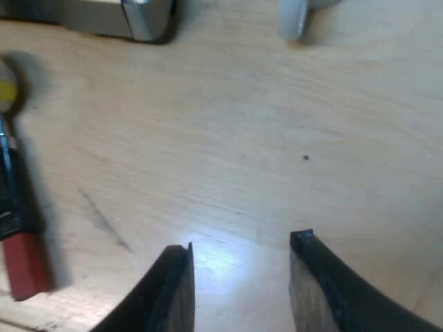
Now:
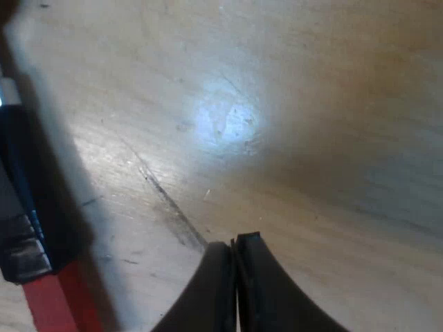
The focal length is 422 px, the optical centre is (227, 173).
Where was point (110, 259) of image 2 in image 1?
[54, 240]
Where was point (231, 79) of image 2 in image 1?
[124, 134]
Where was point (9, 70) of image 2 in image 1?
[14, 138]
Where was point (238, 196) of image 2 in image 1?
[127, 194]
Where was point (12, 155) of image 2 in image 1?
[8, 174]
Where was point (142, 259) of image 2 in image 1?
[72, 237]
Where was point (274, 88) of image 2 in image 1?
[145, 137]
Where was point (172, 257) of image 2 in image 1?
[90, 234]
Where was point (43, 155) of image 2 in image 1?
[24, 181]
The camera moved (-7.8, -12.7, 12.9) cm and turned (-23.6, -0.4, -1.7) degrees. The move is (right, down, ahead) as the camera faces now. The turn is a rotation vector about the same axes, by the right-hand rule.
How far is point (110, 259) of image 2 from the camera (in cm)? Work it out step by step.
In image 1: (54, 240)
Lens distortion: small
With the camera's turn undone = (54, 240) rotated by (23.6, 0.4, 1.7) degrees = (54, 58)
Parallax in y = 58 − 259 = -201 px
Pixels from centre = 58 − 173 = -115 px
Depth = (focal length × move down − pixels from centre × move ahead) ÷ parallax = (422 × (-12.7) − (-115) × 12.9) ÷ (-201) = (-5359.4 − (-1483.5)) ÷ (-201) = -3875.9 ÷ (-201) = 19.3 cm
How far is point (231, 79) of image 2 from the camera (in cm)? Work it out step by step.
In image 1: (124, 134)
Lens distortion: small
With the camera's turn undone = (124, 134) rotated by (23.6, 0.4, 1.7) degrees = (117, -63)
Parallax in y = -63 − 79 = -142 px
Pixels from centre = -63 − 173 = -236 px
Depth = (focal length × move down − pixels from centre × move ahead) ÷ parallax = (422 × (-12.7) − (-236) × 12.9) ÷ (-142) = (-5359.4 − (-3044.4)) ÷ (-142) = -2315 ÷ (-142) = 16.3 cm
